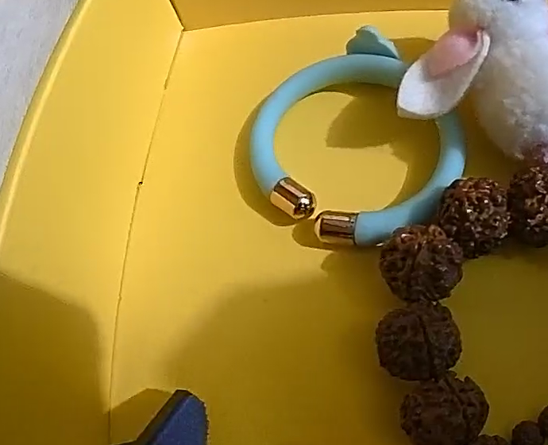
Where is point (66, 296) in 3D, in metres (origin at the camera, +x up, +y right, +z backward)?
(-0.018, -0.056, -0.121)

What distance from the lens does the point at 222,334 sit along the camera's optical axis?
0.421 feet

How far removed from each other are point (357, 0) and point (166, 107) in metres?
0.077

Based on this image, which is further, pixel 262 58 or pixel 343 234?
pixel 262 58

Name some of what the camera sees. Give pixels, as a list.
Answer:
- brown bead bracelet (452, 246)

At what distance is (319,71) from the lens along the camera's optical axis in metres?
0.148

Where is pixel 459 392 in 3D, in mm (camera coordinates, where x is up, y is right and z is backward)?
(-36, 38, -94)

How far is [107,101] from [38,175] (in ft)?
0.125

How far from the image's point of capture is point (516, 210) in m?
0.106

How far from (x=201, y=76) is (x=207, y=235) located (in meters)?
0.063

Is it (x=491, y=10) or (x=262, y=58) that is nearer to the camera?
(x=491, y=10)

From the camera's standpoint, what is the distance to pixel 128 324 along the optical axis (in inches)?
5.42

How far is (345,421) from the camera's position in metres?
0.110

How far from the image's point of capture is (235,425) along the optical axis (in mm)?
117

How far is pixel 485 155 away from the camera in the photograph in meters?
0.128

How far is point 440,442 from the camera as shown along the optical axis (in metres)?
0.092

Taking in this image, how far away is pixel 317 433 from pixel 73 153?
3.77 inches

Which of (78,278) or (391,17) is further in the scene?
(391,17)
